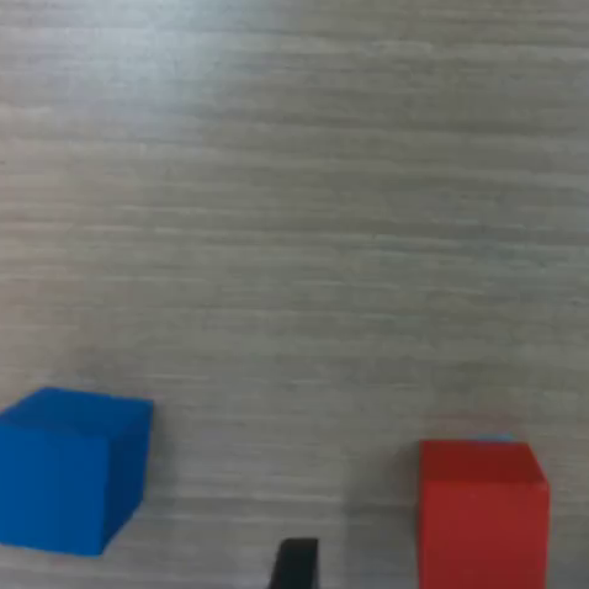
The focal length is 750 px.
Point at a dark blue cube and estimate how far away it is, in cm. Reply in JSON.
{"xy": [65, 450], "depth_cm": 14.9}
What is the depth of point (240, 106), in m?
0.164
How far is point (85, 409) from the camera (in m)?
0.163
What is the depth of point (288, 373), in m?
0.173
